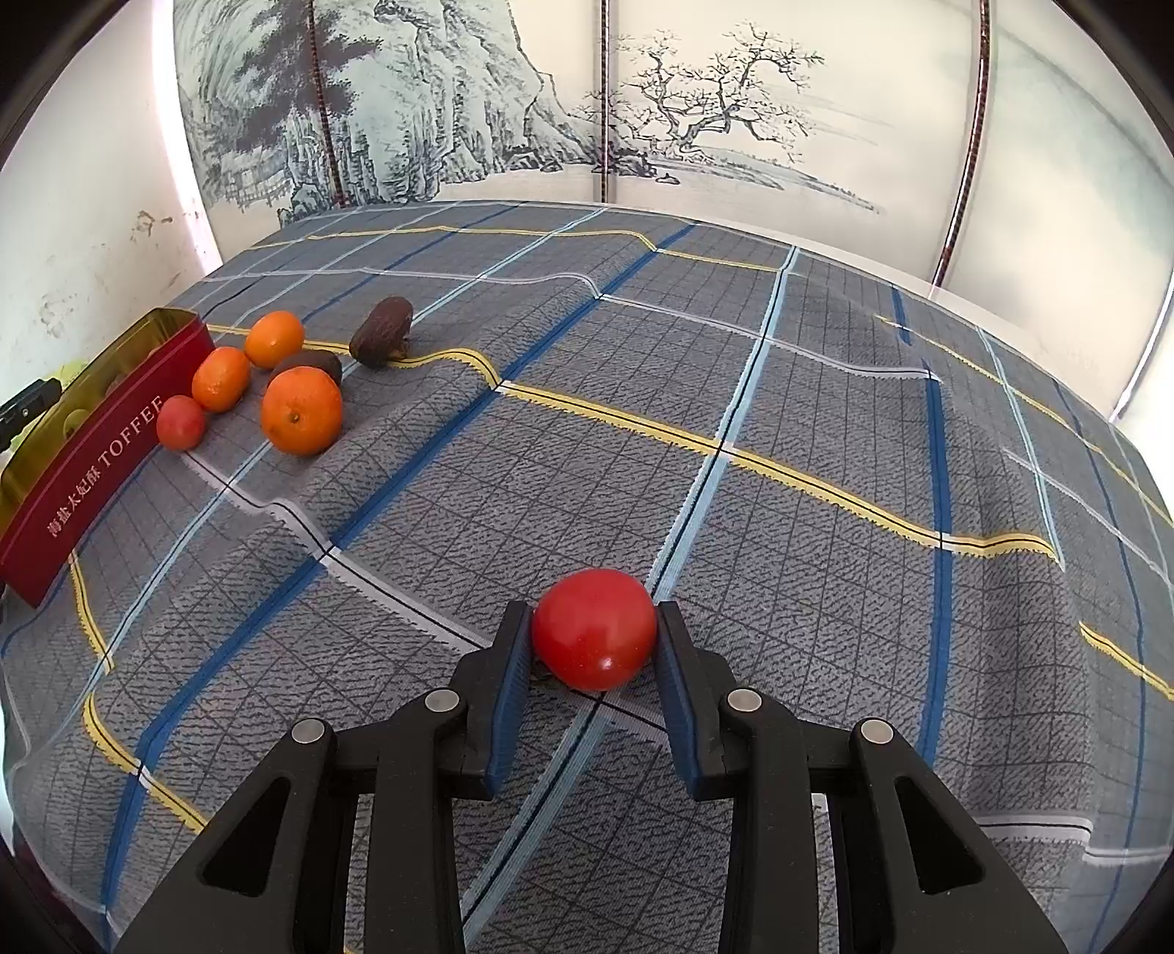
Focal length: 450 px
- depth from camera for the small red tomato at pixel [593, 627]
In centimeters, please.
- 10.1 cm
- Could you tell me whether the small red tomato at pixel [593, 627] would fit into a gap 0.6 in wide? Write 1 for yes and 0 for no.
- 0
